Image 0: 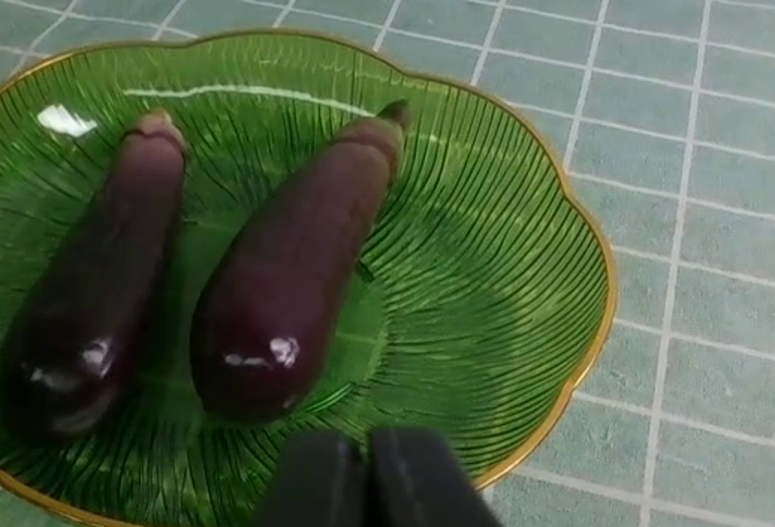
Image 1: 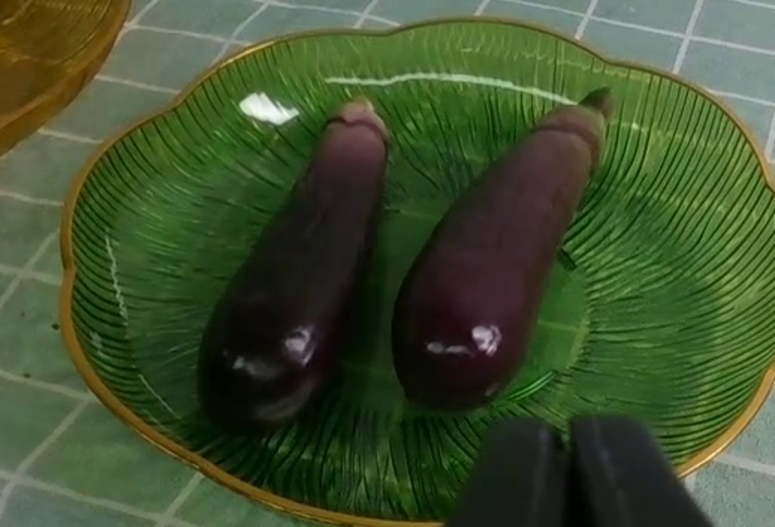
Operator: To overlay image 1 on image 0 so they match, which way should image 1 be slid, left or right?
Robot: Left.
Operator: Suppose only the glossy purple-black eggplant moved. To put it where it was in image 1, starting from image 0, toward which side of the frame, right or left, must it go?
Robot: Right.
